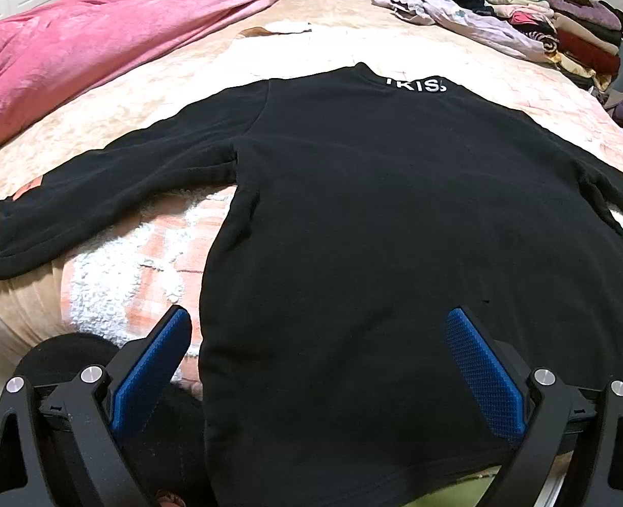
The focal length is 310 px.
1. Between the spot at x=387, y=72 and the black long-sleeved sweater at x=369, y=226, which is nearer the lens?
The black long-sleeved sweater at x=369, y=226.
2. Between the spot at x=468, y=54 and the spot at x=195, y=54, which is nearer the lens?
The spot at x=195, y=54.
3. Between the spot at x=401, y=383 and the spot at x=503, y=231, which is nearer the lens?
The spot at x=401, y=383.
4. Between the spot at x=408, y=420 and the spot at x=380, y=92, which is nearer the lens?
The spot at x=408, y=420.
5. how far away is the black long-sleeved sweater at x=369, y=226 from the spot at x=408, y=420
About 0.130 meters.
6. Give me the direct distance from the spot at x=401, y=383 to the spot at x=468, y=54.
About 0.747 meters.
